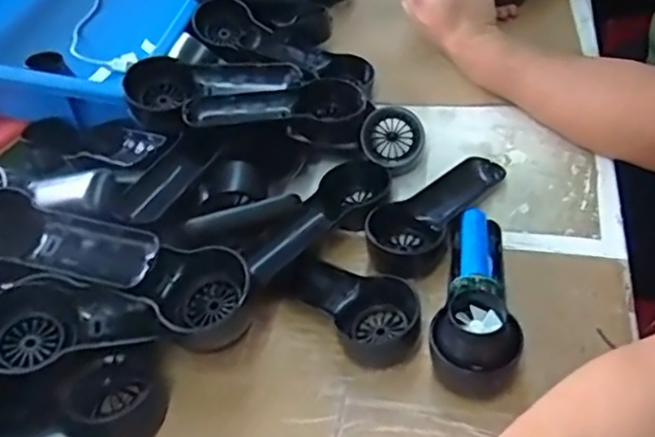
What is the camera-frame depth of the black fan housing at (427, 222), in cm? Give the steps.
Edge pixels: (367, 247), (506, 173)
Real size parallel to the image plane ≈ 13.2 cm
Size in pixels = √((506 − 367)² + (247 − 173)²) = 157 px
Focal length ≈ 640 px
Distance from the camera = focal length × real size ÷ size in pixels = 640 × 13.2 ÷ 157 = 53.8 cm
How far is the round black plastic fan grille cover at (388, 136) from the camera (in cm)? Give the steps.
Edge pixels: (393, 106), (393, 175)
Real size parallel to the image plane ≈ 6.2 cm
Size in pixels = 175 − 106 = 69 px
Distance from the camera = focal length × real size ÷ size in pixels = 640 × 6.2 ÷ 69 = 57.5 cm
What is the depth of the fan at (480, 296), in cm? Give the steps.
Edge pixels: (461, 214), (492, 382)
Real size parallel to the image plane ≈ 12.4 cm
Size in pixels = √((492 − 461)² + (382 − 214)²) = 171 px
Distance from the camera = focal length × real size ÷ size in pixels = 640 × 12.4 ÷ 171 = 46.4 cm
